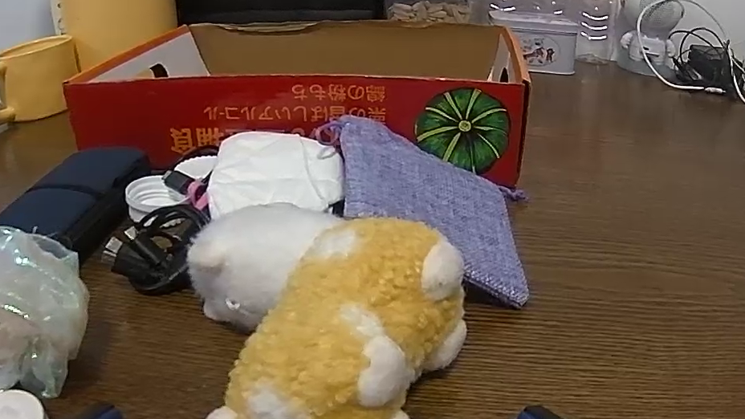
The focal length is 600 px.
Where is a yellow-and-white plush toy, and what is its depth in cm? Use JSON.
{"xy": [345, 332], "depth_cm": 17.5}
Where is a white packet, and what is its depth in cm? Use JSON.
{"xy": [277, 172], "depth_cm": 33.4}
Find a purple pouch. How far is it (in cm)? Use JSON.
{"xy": [429, 204], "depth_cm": 28.9}
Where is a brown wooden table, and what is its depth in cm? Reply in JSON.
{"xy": [682, 332], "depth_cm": 24.3}
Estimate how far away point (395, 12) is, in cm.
66.1
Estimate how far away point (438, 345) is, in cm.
20.9
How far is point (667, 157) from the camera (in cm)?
42.5
